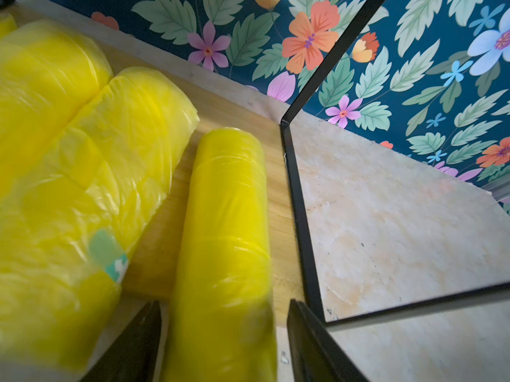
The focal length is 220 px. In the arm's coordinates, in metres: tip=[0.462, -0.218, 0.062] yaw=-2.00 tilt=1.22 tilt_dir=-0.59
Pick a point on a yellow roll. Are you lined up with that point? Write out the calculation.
Yellow roll: at (228, 227)
Spot straight below the gripper: (228, 312)
Offset right in the image ~ -0.005 m
Offset up in the image ~ 0.032 m
Image right, in the arm's axes = (cos(yaw), sin(yaw)) = (cos(-2.00), sin(-2.00)) = (-0.416, -0.909)
Image up, in the arm's axes = (-sin(yaw), cos(yaw)) = (0.909, -0.416)
Move = offset right * image right + offset up * image up = -0.005 * (-0.416, -0.909) + 0.032 * (0.909, -0.416) = (0.031, -0.009) m
New position = tip + move = (0.462, -0.218) + (0.031, -0.009) = (0.493, -0.227) m
Distance to move = sqrt(0.031**2 + (-0.009)**2) = 0.032 m
Lined up (within 0.02 m)? 0.032 >= 0.02, so no
